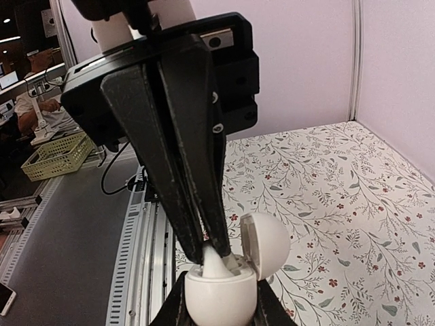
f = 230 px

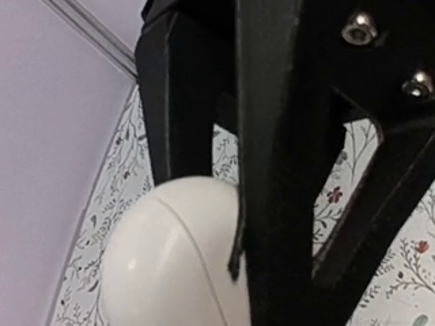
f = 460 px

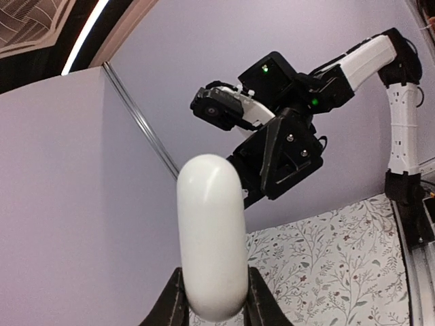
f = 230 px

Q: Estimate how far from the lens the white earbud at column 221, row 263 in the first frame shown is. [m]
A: I'd estimate 0.067 meters.
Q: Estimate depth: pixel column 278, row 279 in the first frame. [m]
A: Maybe 0.364 meters.
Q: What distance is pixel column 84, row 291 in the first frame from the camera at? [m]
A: Close to 0.370 meters.
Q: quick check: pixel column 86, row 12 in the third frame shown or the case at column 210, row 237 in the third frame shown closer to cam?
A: The case at column 210, row 237 in the third frame shown is closer.
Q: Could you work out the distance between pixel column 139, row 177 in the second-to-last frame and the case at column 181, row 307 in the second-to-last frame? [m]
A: approx 0.644 meters
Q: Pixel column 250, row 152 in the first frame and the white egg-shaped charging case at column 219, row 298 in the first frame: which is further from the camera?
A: The farther one is pixel column 250, row 152 in the first frame.
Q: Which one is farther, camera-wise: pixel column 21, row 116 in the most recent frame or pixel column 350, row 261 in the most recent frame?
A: Pixel column 21, row 116 in the most recent frame is further away.
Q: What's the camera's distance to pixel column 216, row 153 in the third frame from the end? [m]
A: 0.118 meters from the camera.
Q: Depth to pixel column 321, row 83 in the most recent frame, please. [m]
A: About 0.290 meters from the camera.
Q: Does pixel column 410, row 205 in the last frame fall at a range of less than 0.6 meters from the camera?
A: Yep
